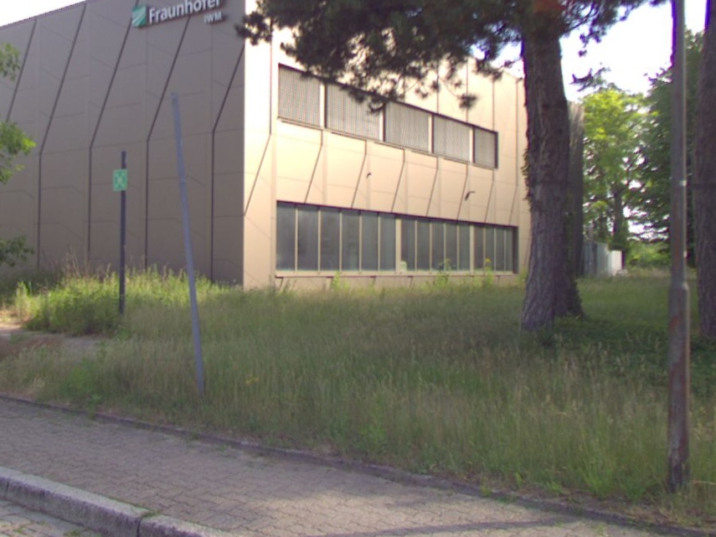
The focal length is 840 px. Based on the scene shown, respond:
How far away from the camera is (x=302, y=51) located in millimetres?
11163

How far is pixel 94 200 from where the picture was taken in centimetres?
2660

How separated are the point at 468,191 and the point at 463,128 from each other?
257cm

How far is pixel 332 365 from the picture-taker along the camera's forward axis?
8.07 metres

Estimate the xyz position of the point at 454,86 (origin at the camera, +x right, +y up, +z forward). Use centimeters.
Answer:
(116, 220, 1065)

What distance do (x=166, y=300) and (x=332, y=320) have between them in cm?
394

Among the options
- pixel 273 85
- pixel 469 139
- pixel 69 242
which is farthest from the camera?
pixel 469 139

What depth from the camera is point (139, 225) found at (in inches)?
1002

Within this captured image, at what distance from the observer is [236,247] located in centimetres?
2349

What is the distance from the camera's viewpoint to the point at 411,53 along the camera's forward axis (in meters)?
10.1

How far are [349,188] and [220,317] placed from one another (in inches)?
496

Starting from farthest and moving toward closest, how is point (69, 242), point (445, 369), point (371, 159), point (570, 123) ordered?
point (371, 159) → point (69, 242) → point (570, 123) → point (445, 369)

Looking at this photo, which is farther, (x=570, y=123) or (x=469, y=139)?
(x=469, y=139)

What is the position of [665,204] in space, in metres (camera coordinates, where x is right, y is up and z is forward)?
(17.62, 3.71, 52.82)

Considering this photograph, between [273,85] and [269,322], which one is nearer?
[269,322]

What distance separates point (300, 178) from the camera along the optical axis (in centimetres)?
2576

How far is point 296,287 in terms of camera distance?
2548 centimetres

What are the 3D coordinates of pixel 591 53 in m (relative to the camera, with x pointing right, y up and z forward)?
(2.38, 2.19, 9.18)

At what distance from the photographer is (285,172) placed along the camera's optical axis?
25.0m

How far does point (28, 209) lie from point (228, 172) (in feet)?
30.7

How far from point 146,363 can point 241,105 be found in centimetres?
1620

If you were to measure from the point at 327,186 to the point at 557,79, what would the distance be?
14.3 m

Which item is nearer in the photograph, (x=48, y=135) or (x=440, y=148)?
(x=48, y=135)
